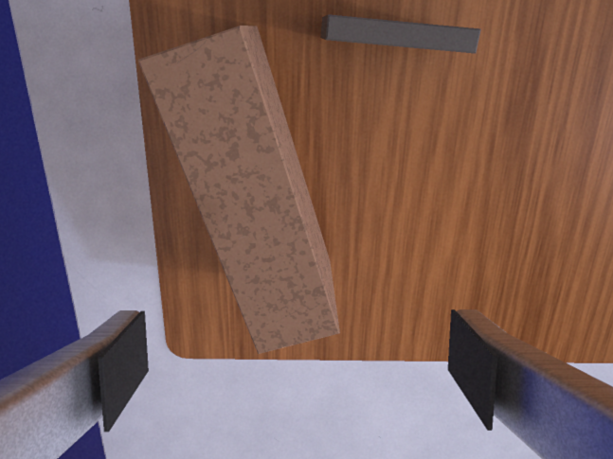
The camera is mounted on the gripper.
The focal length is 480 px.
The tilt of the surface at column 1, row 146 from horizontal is 90 degrees.
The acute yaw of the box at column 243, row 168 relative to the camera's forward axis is 14 degrees.
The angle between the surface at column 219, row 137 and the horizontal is 0 degrees.
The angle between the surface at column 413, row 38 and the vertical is 90 degrees.
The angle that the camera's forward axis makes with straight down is 23 degrees.
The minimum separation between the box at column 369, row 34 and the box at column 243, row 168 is 3.3 centimeters.
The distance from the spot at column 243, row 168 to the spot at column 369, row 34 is 8.8 centimeters.
